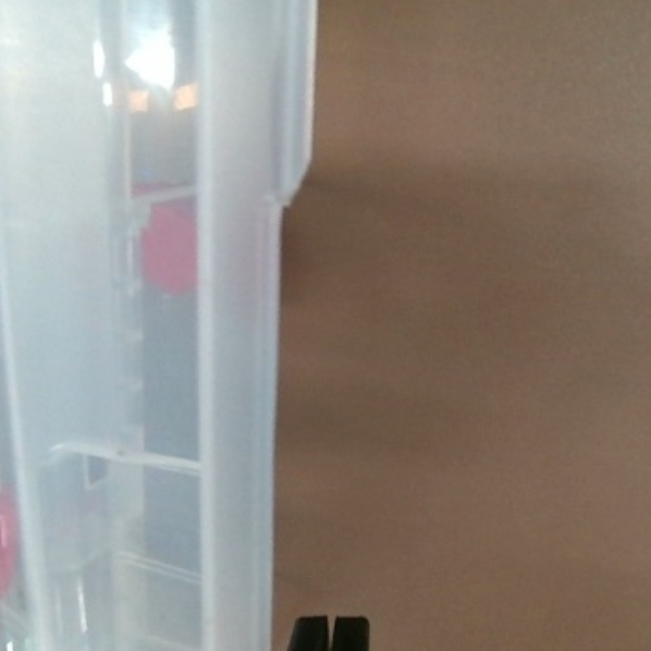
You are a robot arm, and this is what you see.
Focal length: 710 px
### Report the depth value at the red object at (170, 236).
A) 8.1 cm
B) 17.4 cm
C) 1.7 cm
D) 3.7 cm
B) 17.4 cm

